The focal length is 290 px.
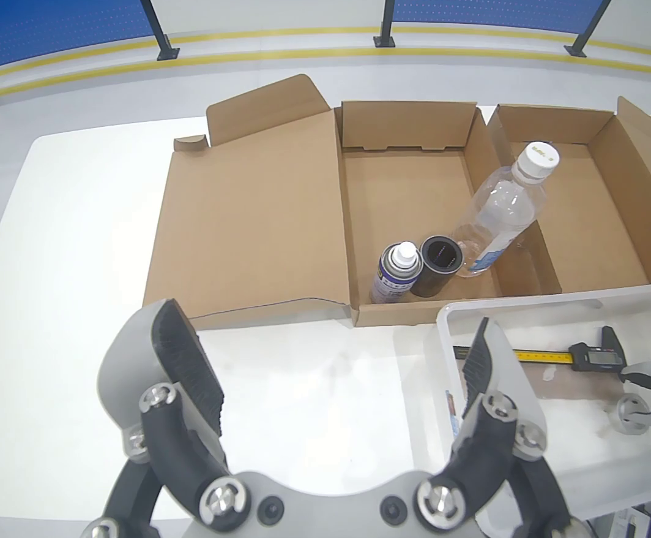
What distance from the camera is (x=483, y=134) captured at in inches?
17.26

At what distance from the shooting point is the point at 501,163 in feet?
1.388

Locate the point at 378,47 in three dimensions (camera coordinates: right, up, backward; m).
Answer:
(0.364, 1.527, -2.125)

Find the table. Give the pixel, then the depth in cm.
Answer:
[68, 272], 40.7 cm

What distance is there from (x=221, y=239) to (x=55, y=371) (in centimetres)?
26.7

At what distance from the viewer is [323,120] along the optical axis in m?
0.444

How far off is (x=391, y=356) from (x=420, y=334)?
1.89 inches

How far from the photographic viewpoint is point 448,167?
18.98 inches

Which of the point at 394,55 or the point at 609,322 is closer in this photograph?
the point at 609,322

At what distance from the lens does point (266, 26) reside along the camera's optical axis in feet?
6.933

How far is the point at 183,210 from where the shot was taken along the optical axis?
43.9cm

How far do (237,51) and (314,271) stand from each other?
235.6 centimetres

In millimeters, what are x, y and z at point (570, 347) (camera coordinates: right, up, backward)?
(304, -95, -337)

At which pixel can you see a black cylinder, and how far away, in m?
(437, 267), 0.323 m

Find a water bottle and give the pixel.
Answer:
[500, 217]

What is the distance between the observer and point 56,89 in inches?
77.41

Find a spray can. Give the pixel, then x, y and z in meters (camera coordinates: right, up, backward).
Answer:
[398, 272], at (0.074, -0.004, -0.295)

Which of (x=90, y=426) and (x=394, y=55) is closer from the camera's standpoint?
(x=90, y=426)

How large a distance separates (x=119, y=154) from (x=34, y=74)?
252.1 centimetres

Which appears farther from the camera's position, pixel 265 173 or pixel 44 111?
pixel 44 111

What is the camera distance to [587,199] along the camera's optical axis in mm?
456
